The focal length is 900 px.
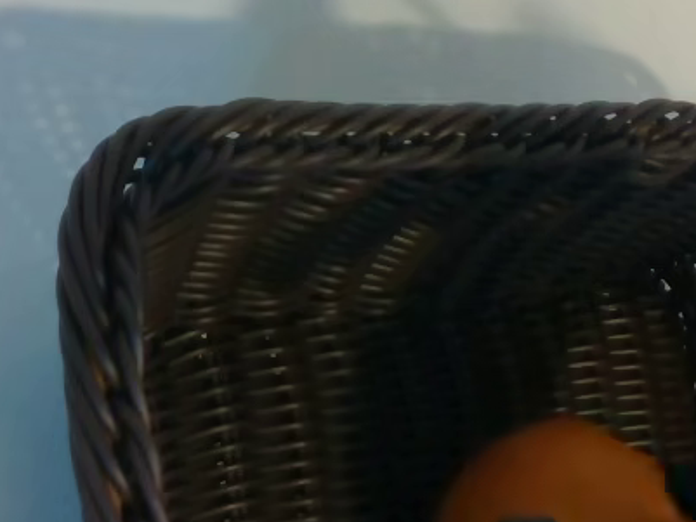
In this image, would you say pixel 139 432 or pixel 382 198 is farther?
pixel 382 198

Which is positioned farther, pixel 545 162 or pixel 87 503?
pixel 545 162

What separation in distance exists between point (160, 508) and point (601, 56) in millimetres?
284

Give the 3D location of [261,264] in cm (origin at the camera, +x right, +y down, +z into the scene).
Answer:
(-2.4, 0.1, 24.9)

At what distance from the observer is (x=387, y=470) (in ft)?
0.939

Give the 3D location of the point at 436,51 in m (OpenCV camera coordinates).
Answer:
(0.033, -0.078, 0.334)

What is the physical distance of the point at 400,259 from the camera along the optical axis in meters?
0.271

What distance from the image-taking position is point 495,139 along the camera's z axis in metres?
0.223

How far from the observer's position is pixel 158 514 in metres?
0.168

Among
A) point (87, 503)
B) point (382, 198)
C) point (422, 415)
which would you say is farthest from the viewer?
point (422, 415)

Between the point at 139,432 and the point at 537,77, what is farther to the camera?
the point at 537,77

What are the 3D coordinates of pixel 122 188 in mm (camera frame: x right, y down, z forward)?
(-44, -14, 179)

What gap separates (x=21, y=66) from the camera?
0.855 ft

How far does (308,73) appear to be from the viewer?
12.04 inches

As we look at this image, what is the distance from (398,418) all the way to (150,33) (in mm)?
144

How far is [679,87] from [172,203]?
0.285m

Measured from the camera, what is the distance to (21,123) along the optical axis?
0.847 ft

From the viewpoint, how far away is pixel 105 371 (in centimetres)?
16.9

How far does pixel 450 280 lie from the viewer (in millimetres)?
294

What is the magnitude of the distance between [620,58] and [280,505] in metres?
0.238

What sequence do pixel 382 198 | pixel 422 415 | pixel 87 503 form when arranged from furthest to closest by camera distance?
pixel 422 415, pixel 382 198, pixel 87 503

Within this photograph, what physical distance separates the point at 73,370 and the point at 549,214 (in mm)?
151

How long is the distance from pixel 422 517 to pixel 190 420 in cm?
8.3
